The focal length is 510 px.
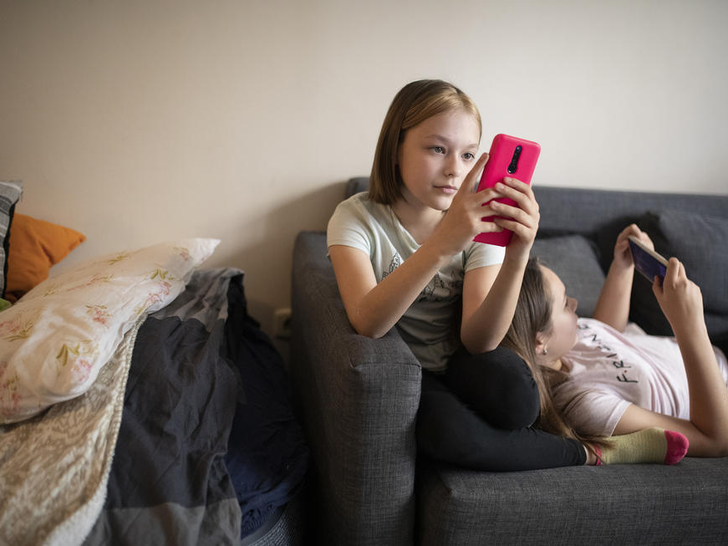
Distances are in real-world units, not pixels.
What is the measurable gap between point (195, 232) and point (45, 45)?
67cm

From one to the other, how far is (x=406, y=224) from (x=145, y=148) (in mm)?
965

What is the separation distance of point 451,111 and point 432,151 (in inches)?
3.3

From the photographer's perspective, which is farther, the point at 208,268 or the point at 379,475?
the point at 208,268

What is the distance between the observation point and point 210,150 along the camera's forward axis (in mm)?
1654

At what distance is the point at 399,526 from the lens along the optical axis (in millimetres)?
889

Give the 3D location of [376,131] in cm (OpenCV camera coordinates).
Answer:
(4, -47, 170)

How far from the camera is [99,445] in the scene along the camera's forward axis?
784mm

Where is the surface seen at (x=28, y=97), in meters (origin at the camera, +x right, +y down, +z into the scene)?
(-0.99, -0.52, 1.56)

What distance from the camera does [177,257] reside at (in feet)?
4.34

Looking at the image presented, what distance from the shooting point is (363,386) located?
0.82m

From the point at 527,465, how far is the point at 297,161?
3.86 ft

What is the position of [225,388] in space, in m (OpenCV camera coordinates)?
(-0.27, 0.23, 1.02)

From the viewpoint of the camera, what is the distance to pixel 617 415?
3.29 feet

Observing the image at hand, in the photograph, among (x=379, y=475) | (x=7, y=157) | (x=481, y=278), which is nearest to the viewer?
(x=379, y=475)

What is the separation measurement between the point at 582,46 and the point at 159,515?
182cm

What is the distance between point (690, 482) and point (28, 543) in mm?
1054

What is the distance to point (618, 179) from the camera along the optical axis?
1.89 m

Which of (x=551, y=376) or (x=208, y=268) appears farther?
(x=208, y=268)

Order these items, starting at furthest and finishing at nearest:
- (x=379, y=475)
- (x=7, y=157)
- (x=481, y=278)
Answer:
(x=7, y=157), (x=481, y=278), (x=379, y=475)

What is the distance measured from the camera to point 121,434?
820mm

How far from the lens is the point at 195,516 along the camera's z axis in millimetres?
769

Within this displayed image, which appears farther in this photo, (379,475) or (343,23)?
(343,23)
